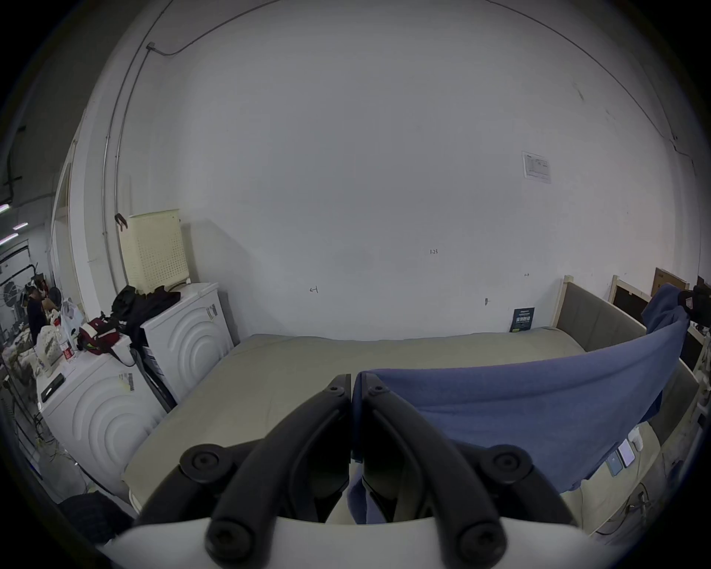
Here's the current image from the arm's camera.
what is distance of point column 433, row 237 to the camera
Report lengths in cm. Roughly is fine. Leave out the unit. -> 99
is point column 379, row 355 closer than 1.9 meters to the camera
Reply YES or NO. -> YES
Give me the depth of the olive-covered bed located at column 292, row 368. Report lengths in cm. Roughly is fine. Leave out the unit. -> 89
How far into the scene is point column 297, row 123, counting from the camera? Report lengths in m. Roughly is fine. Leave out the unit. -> 0.88
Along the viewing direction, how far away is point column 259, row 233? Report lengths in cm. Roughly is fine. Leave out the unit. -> 110
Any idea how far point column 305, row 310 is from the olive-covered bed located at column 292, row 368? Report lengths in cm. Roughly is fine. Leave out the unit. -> 40
